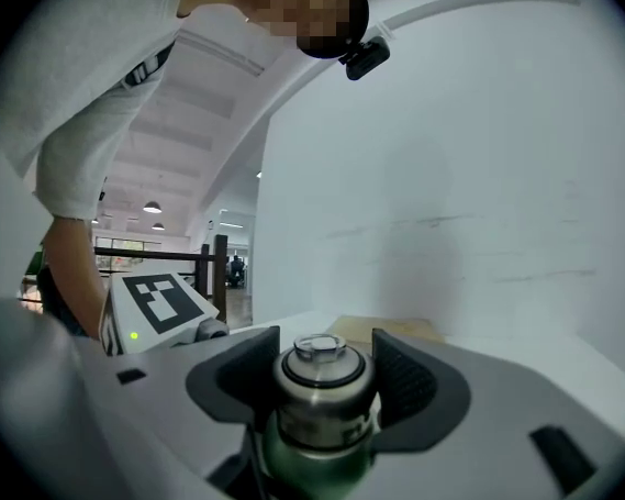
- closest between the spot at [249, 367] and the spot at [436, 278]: The spot at [249, 367]
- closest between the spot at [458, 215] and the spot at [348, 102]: The spot at [458, 215]
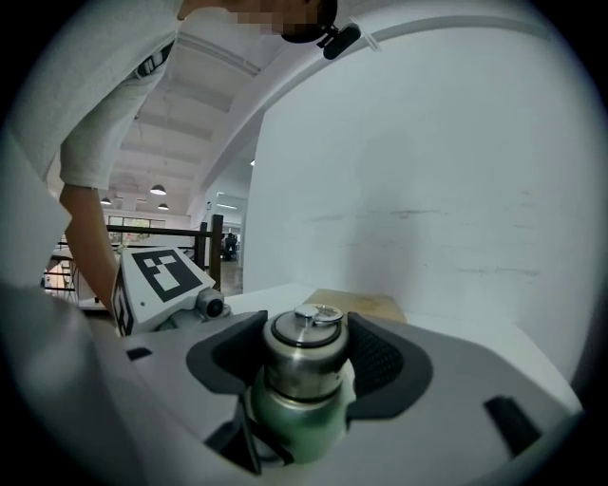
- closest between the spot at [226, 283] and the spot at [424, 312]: The spot at [424, 312]
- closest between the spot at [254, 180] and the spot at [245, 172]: The spot at [254, 180]
